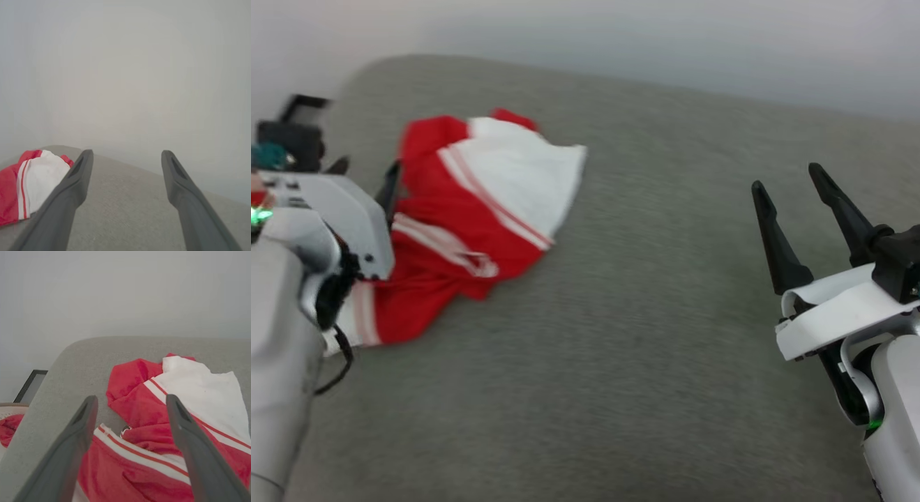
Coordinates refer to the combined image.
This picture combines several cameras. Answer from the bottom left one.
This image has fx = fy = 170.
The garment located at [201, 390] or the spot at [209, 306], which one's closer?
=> the garment located at [201, 390]
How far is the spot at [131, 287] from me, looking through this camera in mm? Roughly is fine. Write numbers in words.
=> four hundred ten millimetres
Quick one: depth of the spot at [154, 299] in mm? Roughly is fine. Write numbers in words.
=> four hundred twenty millimetres
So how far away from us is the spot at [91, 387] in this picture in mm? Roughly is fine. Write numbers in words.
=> three hundred three millimetres
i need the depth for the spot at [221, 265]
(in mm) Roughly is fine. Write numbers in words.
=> three hundred twenty-five millimetres
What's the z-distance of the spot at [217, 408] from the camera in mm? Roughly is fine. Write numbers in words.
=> two hundred thirty-four millimetres
